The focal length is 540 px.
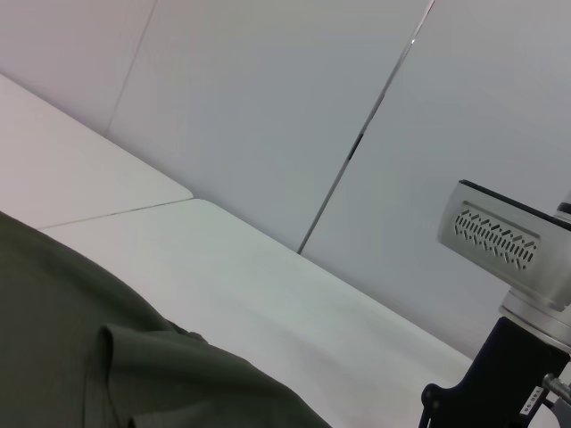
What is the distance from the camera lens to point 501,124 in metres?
0.714

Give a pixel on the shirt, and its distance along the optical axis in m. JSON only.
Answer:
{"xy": [135, 357], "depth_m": 0.372}

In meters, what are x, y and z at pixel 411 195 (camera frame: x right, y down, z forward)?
(0.185, -0.030, 0.761)

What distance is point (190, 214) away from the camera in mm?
756

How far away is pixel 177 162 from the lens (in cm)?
86.4

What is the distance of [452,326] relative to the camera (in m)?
0.769

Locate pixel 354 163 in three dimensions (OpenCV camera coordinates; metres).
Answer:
(0.108, -0.077, 0.779)

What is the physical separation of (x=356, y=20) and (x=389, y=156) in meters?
0.192

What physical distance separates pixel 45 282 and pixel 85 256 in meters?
0.081

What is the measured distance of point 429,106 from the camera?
73.7 centimetres

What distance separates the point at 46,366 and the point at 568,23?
0.686 metres

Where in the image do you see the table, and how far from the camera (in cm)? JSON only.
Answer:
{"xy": [268, 267], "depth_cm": 71.4}

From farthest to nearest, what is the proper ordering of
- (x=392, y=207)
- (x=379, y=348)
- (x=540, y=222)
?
(x=392, y=207)
(x=379, y=348)
(x=540, y=222)

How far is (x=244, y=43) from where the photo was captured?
0.803 meters

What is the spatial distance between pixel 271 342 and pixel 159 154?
443 millimetres

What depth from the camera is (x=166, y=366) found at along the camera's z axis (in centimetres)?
38.2

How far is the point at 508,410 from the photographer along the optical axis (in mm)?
341

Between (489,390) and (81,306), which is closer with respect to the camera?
(489,390)

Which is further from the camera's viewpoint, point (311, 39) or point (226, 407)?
point (311, 39)
